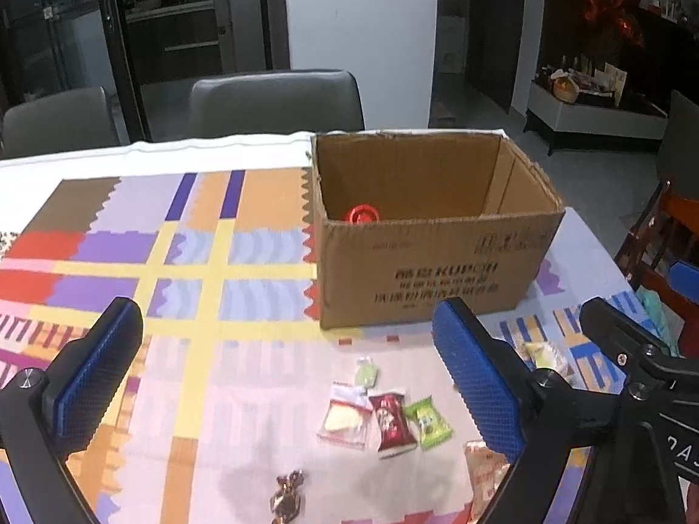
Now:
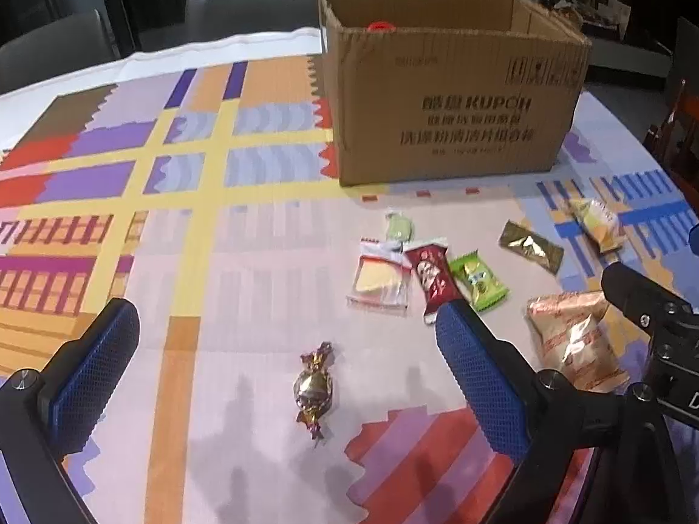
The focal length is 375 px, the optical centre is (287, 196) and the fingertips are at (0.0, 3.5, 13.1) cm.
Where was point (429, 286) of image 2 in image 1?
[385, 428]
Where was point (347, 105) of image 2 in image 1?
[328, 276]
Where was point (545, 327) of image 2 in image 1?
[476, 466]
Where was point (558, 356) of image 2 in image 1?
[483, 490]
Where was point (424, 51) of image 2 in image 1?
[399, 239]
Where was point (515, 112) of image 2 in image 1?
[481, 274]
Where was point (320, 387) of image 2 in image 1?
[290, 503]
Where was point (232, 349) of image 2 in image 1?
[223, 467]
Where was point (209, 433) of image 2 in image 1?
out of view
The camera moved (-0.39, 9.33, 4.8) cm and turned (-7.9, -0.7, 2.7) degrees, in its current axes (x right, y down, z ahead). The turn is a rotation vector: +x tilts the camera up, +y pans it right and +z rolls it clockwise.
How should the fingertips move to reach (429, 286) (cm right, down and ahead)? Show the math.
Same point in image 1: (385, 428)
Lens distortion: too large to triangulate
Estimated depth ≈ 23.9 cm
Right of the camera ≈ 9.8 cm
Down from the camera ≈ 6.2 cm
From the fingertips = (right, down, depth) - fingertips = (9.8, 6.2, 23.9) - (0.0, 3.5, 13.1) = (9.8, 2.7, 10.8) cm
Between the fingers? no
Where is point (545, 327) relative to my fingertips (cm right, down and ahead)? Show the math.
Same point in image 1: (476, 466)
Lens distortion: too large to triangulate
Estimated depth ≈ 19.1 cm
Right of the camera ≈ 16.9 cm
Down from the camera ≈ 8.6 cm
From the fingertips = (right, down, depth) - fingertips = (16.9, 8.6, 19.1) - (0.0, 3.5, 13.1) = (16.9, 5.1, 6.0) cm
Between the fingers? no
